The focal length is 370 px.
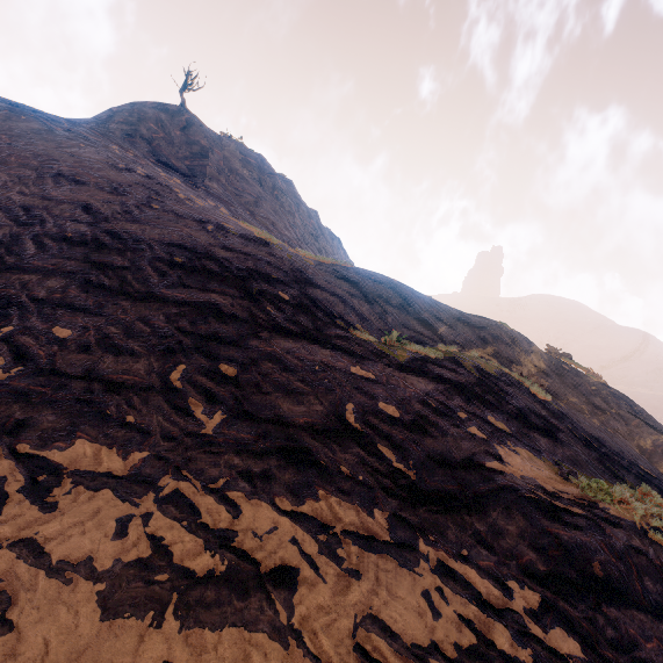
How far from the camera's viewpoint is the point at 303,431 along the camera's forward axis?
19.0ft

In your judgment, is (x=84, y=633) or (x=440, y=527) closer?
(x=84, y=633)

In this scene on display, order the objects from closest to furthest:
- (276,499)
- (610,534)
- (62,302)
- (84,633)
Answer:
(84,633) < (276,499) < (610,534) < (62,302)

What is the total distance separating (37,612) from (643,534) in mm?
6729

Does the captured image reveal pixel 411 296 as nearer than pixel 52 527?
No

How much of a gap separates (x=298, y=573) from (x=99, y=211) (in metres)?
12.4

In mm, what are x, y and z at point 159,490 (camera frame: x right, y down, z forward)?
(-1850, 1706, 4149)

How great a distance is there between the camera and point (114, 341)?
6.85m

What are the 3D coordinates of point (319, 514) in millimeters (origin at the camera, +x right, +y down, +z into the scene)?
(-125, 2099, 4379)

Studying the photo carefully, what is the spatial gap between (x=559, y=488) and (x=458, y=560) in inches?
101

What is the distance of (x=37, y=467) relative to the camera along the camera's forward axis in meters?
4.15

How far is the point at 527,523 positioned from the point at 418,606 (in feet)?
7.13

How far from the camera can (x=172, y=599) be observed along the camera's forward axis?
309cm

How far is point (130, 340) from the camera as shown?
699 cm

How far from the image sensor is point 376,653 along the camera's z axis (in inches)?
120

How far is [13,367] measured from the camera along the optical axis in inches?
224

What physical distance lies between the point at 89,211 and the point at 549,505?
45.4ft

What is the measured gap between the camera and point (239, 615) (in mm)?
3086

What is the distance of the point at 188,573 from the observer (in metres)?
3.34

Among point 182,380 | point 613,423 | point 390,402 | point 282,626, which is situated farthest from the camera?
point 613,423

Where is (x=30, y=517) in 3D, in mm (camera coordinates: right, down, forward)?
(-2744, 1687, 3553)

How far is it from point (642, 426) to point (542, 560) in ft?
50.9

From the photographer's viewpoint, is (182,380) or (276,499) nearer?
(276,499)
